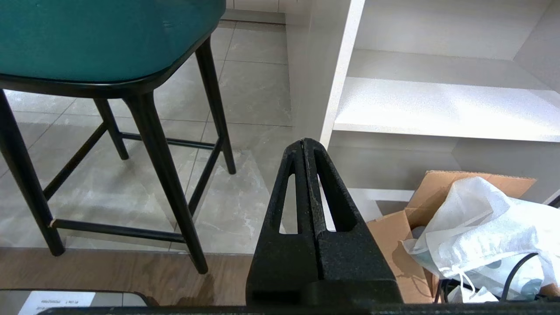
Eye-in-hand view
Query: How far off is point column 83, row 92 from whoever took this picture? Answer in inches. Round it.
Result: The distance from the camera to point column 83, row 92 is 15in.
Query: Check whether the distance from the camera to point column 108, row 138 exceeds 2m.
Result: no
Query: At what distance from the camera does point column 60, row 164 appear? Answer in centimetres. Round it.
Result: Point column 60, row 164 has a depth from the camera of 99cm.
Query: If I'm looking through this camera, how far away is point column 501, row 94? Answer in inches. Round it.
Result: The z-distance from the camera to point column 501, row 94 is 24in.
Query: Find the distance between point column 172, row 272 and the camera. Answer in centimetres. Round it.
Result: Seen from the camera, point column 172, row 272 lies at a depth of 75cm.
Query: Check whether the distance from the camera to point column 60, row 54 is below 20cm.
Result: no
